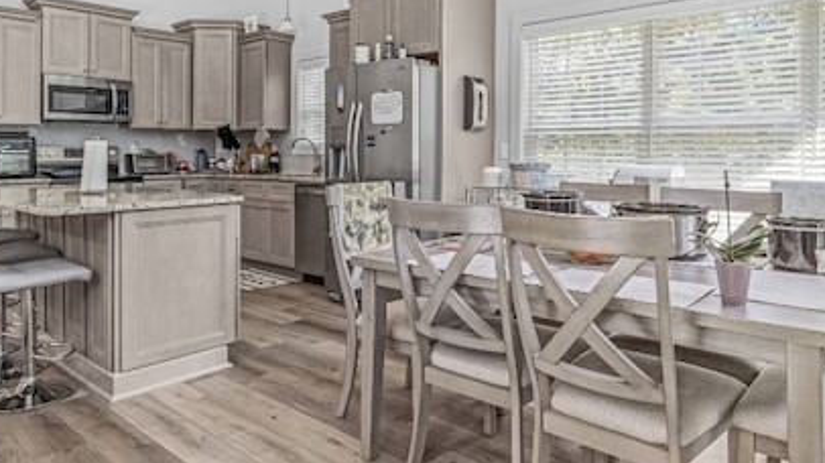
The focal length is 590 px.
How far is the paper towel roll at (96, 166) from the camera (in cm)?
331.1
